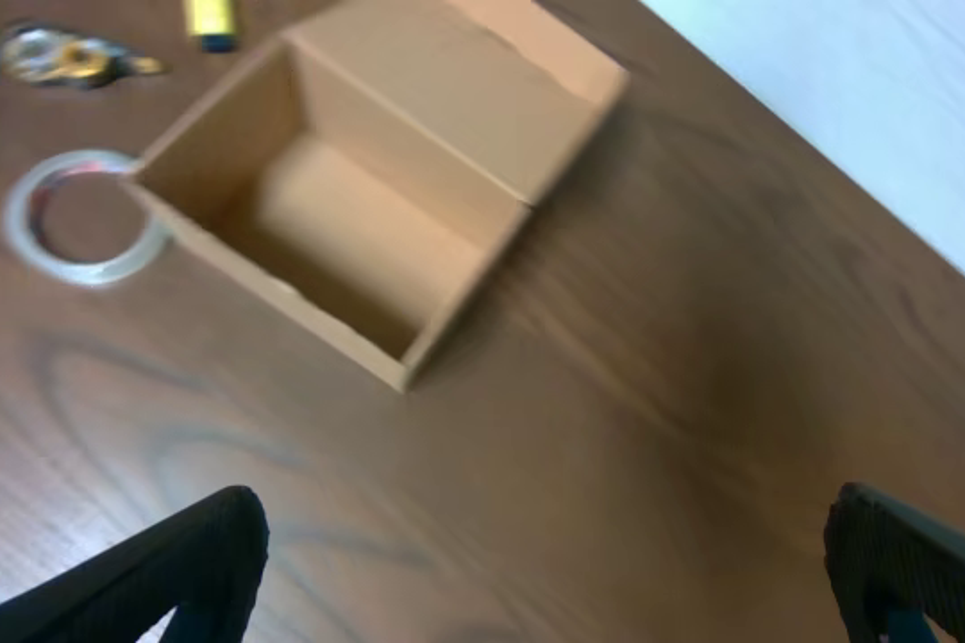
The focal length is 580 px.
From fingertips to the tan container seen at <349, 177>, what's the distance? Measure in centimeters. Reply in plain English.
Answer: The fingertips are 42.0 cm from the tan container seen at <349, 177>.
